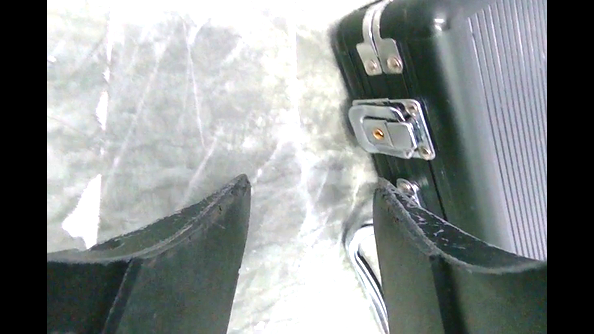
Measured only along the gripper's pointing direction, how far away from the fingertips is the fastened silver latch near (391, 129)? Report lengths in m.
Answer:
The approach-axis offset between the TCP and the fastened silver latch near (391, 129) is 0.021 metres.
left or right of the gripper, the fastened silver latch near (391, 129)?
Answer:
With respect to the fingers, the fastened silver latch near (391, 129) is located on the right.
